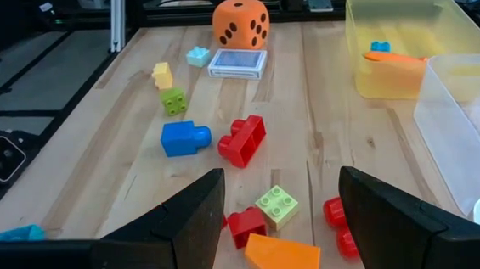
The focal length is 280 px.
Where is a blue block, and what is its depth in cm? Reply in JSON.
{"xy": [184, 137], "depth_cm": 33.8}
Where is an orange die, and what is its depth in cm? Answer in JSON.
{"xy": [241, 14], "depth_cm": 48.2}
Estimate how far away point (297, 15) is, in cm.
61.0
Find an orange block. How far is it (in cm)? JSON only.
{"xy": [283, 260], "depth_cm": 22.8}
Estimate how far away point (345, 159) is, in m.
0.34
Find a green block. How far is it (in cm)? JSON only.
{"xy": [277, 204], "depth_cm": 27.9}
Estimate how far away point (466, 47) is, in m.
0.44
